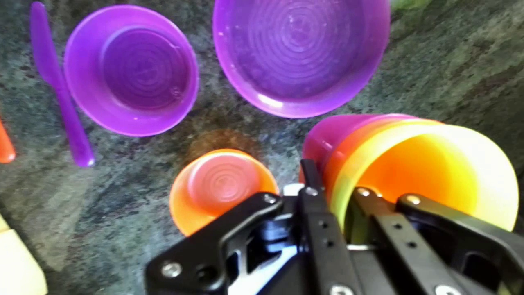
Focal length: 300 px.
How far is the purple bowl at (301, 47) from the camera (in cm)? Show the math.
True span ≈ 17.6 cm
Opposite edges: (218, 59), (380, 59)
Span in pixels = 380 - 218 = 162 px
Distance from the camera = focal length * true span / span in pixels = 300 * 17.6 / 162 = 32.6 cm
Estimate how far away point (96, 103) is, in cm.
30.2
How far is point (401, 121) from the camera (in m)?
0.135
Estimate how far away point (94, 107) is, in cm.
29.7
